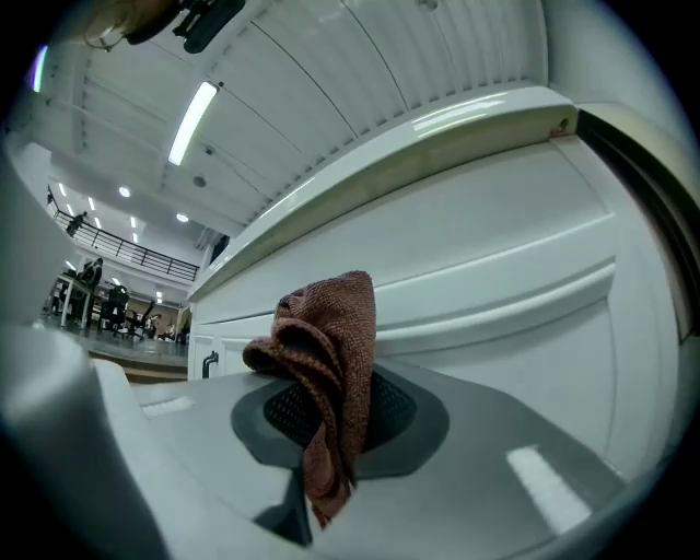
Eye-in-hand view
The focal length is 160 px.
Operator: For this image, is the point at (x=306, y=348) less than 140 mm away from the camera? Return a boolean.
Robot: True
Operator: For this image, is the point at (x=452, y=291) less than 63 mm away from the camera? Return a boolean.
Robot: False
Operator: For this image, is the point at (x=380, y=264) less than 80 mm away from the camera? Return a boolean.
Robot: False
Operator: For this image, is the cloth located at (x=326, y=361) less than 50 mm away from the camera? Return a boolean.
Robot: False
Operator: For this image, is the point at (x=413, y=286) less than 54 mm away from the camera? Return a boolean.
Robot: False
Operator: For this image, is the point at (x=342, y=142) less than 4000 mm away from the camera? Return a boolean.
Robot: True
